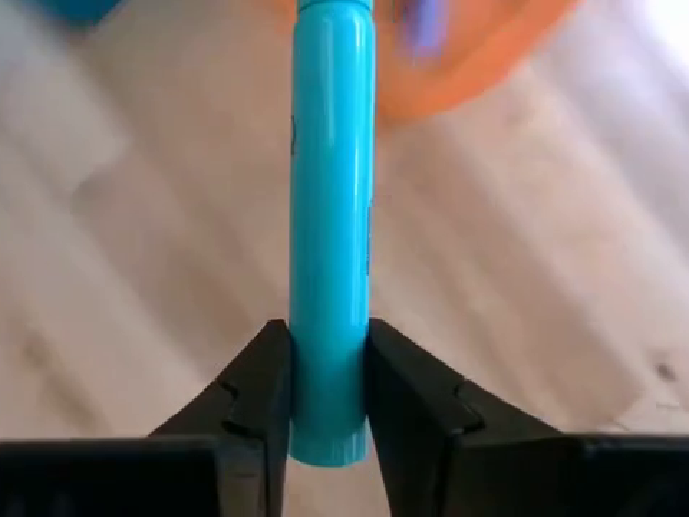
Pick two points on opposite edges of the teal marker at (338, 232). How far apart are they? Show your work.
True size ≈ 1.5 cm
Endpoints: (292, 232), (368, 233)
Apparent size = √((368 − 292)² + (233 − 232)²) = 76 px
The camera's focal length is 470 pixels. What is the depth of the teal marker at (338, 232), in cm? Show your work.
Depth = focal length × true size / apparent size = 470 × 1.5 / 76 = 9.3 cm
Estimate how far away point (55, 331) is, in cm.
21.3
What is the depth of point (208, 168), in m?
0.217
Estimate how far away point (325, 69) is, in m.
0.088
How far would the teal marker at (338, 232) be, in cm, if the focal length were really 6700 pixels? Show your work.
Depth = focal length × true size / apparent size = 6700 × 1.5 / 76 = 132.2 cm
